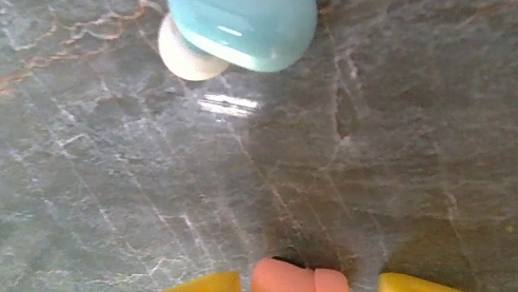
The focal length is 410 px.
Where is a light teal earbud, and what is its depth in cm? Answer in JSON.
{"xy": [243, 10], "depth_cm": 5.3}
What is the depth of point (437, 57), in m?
0.061
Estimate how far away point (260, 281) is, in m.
0.091
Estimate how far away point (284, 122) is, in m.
0.076
